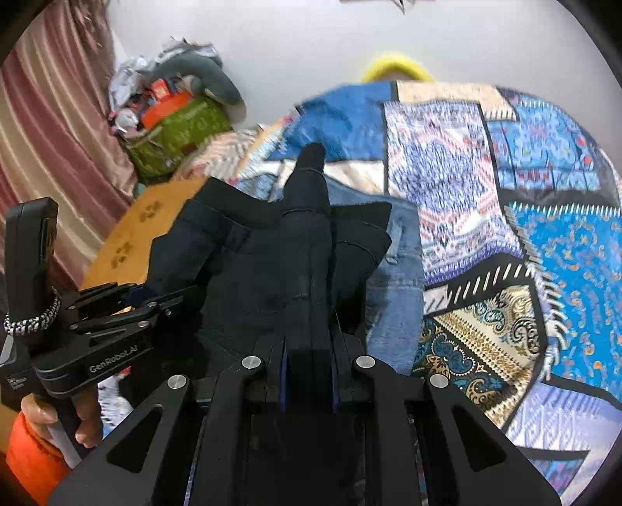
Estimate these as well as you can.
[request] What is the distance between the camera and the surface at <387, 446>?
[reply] 0.041 m
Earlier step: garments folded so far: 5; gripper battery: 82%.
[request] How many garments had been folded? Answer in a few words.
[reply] 5 garments
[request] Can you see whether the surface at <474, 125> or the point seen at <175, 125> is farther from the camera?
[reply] the point seen at <175, 125>
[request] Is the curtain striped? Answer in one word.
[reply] Yes
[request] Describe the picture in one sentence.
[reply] A black gripper holds dark fabric above a bed with a blue patchwork cover, with another hand-held gripper at the left and striped curtains and a heap of items behind.
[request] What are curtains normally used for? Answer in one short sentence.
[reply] They cover a window to block light and give privacy.
